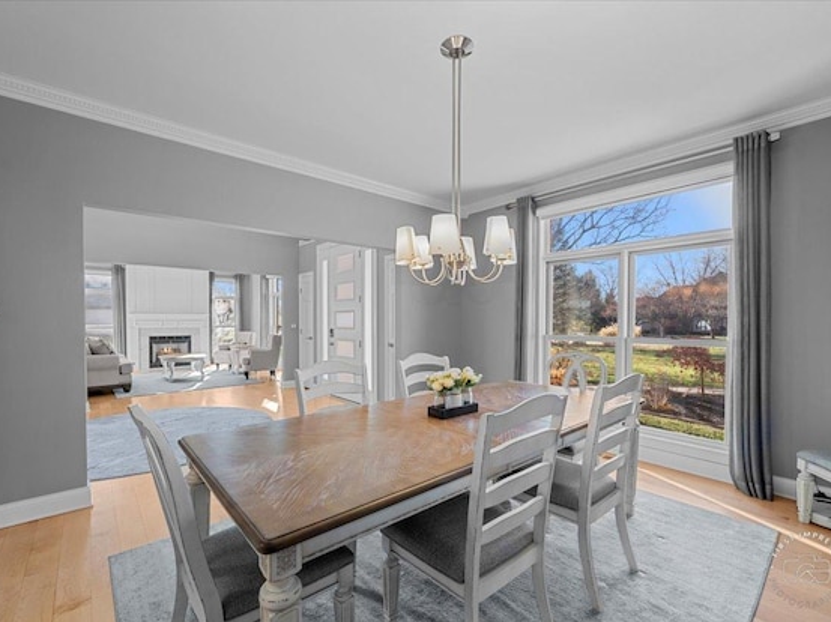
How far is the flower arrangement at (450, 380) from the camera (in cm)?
208.6
